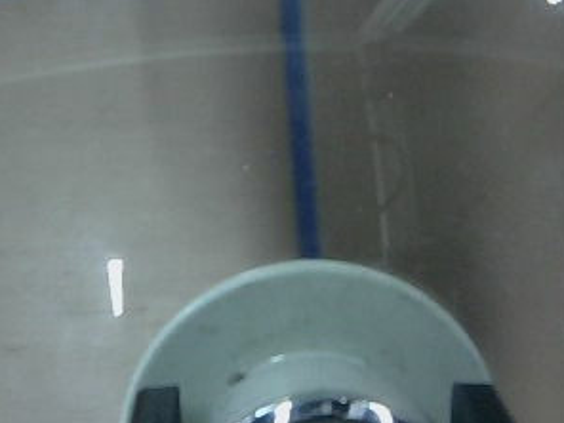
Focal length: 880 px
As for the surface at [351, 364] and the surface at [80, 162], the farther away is the surface at [80, 162].
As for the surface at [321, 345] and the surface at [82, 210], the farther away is the surface at [82, 210].
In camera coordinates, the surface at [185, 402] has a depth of 0.160 meters.
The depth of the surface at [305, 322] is 0.172 meters.
